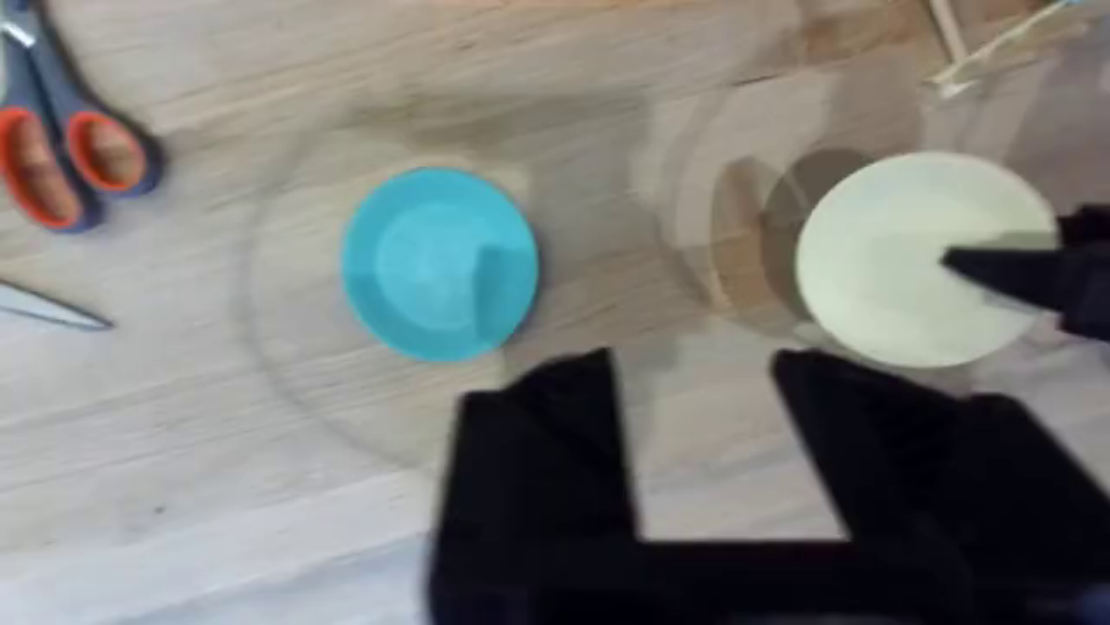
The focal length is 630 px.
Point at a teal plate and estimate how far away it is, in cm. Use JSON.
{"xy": [439, 263], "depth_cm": 37.7}
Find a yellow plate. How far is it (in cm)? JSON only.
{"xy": [911, 257], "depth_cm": 32.6}
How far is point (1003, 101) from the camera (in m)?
0.405
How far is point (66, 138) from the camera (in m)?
0.337
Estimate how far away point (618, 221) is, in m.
0.390
